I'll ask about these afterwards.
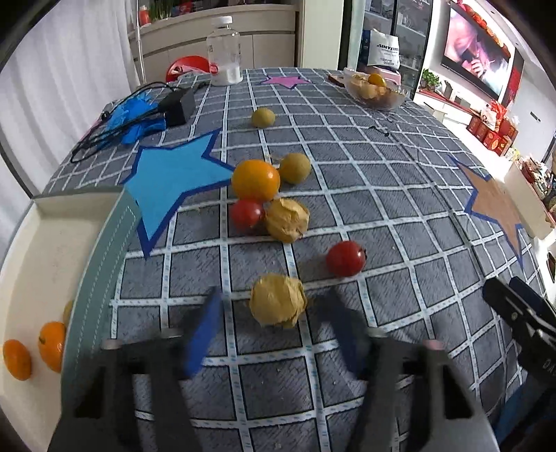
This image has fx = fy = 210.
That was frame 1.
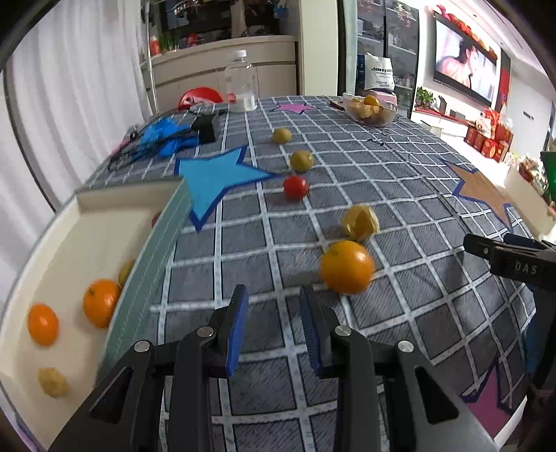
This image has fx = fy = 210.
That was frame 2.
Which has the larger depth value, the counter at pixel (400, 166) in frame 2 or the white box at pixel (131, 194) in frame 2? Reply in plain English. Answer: the counter
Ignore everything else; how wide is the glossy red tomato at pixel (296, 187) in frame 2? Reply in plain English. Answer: Close to 0.025 m.
